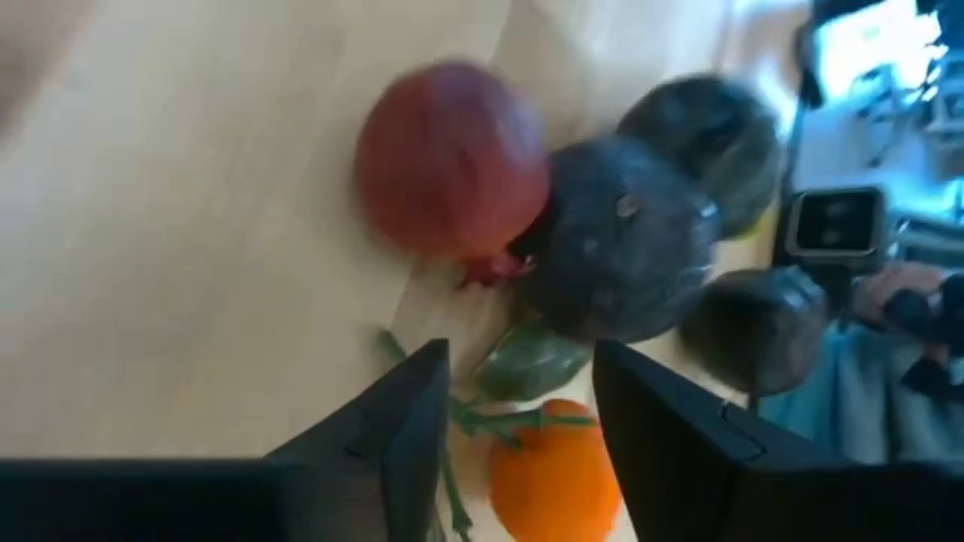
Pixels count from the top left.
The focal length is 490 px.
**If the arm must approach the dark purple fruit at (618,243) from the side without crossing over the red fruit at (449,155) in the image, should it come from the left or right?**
right

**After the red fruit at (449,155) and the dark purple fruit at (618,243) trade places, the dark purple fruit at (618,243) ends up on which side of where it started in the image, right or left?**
left

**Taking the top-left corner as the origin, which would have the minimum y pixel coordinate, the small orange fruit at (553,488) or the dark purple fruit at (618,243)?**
the dark purple fruit

